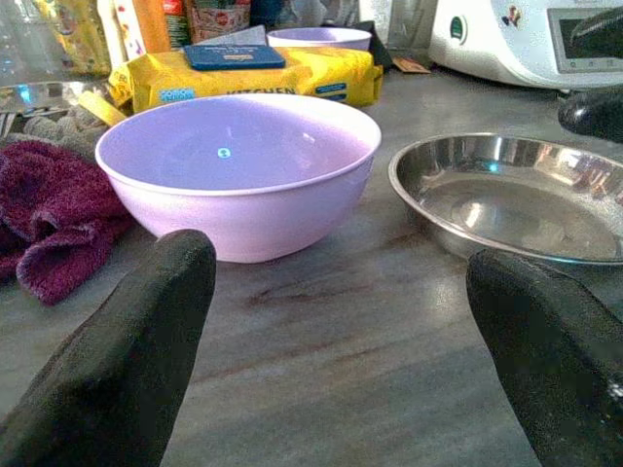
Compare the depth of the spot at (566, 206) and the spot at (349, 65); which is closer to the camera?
The spot at (566, 206).
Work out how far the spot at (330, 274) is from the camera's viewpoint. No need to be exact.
20 cm.
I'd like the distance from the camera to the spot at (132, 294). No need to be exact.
7 cm.
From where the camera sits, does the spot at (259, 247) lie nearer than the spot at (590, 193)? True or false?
True.
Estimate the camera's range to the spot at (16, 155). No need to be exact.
24 cm.
